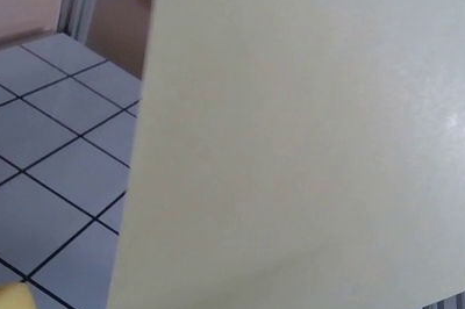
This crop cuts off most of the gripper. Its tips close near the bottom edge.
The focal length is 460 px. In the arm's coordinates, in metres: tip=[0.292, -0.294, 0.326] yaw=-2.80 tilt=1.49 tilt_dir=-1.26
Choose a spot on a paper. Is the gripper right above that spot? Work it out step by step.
Paper: at (385, 114)
Where the gripper would land: below the image
Offset right in the image ≈ 0.015 m
Offset up in the image ≈ 0.032 m
Image right, in the arm's axes = (cos(yaw), sin(yaw)) = (cos(-2.80), sin(-2.80)) = (-0.942, -0.335)
Image up, in the arm's axes = (-sin(yaw), cos(yaw)) = (0.335, -0.942)
Move = offset right × image right + offset up × image up = 0.015 × (-0.942, -0.335) + 0.032 × (0.335, -0.942) = (-0.003, -0.035) m
New position = tip + move = (0.292, -0.294) + (-0.003, -0.035) = (0.289, -0.329) m
Length of the move = √((-0.003)² + (-0.035)²) = 0.035 m
Lined up (within 0.02 m)? 0.035 ≥ 0.02, so no
